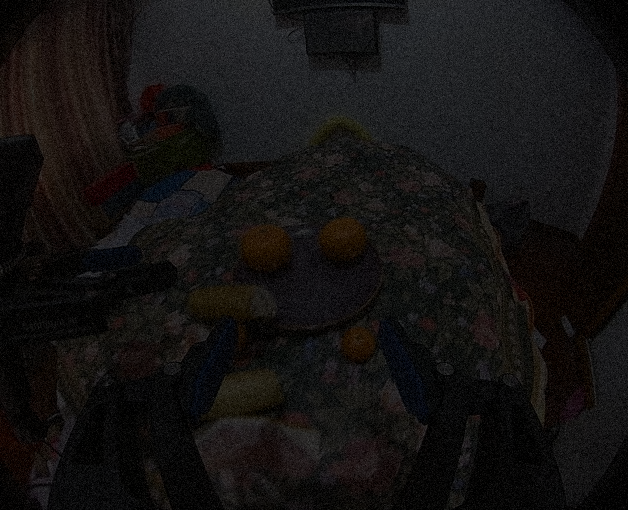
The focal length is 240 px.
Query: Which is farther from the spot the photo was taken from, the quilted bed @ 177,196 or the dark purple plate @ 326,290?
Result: The quilted bed.
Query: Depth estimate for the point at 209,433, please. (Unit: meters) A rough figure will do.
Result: 0.15 m.
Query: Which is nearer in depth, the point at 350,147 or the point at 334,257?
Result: The point at 334,257.
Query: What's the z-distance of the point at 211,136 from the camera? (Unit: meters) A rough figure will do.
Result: 1.48 m.
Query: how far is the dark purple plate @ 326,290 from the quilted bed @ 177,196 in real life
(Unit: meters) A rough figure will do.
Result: 0.90 m.
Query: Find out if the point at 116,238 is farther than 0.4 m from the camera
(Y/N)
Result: Y.
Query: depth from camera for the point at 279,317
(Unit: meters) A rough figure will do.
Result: 0.27 m.
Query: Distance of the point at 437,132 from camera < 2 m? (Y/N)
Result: Y.
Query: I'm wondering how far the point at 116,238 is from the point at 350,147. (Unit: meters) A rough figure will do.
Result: 0.85 m.
